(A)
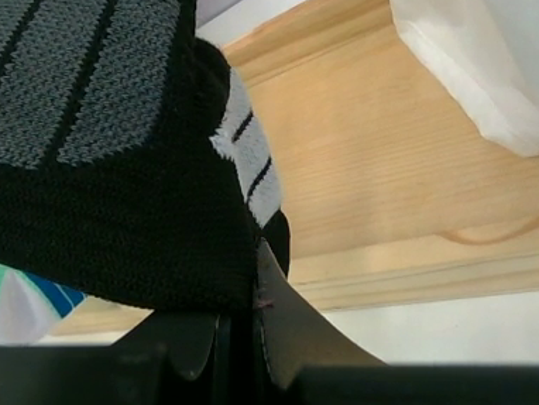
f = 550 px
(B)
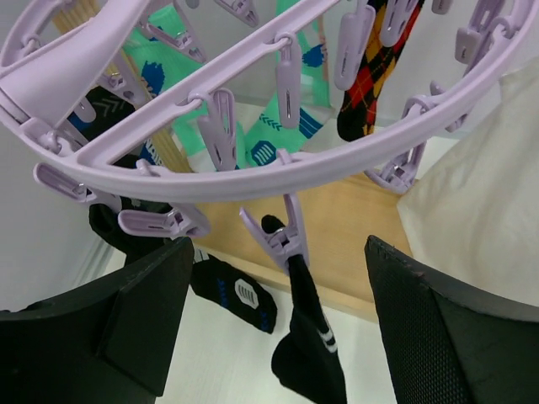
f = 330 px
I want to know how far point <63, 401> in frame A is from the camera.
The distance between the lens and point <63, 401> in frame A is 3.2 centimetres.
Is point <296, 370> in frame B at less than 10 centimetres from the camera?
No
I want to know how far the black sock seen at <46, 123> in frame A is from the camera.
The black sock seen at <46, 123> in frame A has a depth from the camera of 9.5 centimetres.
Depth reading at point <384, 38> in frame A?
Seen from the camera, point <384, 38> in frame A lies at a depth of 42.5 centimetres.
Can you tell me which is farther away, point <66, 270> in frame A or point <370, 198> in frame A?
As for point <66, 270> in frame A and point <370, 198> in frame A, the farther away is point <370, 198> in frame A.
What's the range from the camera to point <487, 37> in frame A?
From where the picture was taken, point <487, 37> in frame A is about 30.1 centimetres away.
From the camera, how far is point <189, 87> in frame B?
Looking through the camera, point <189, 87> in frame B is about 16.8 centimetres away.
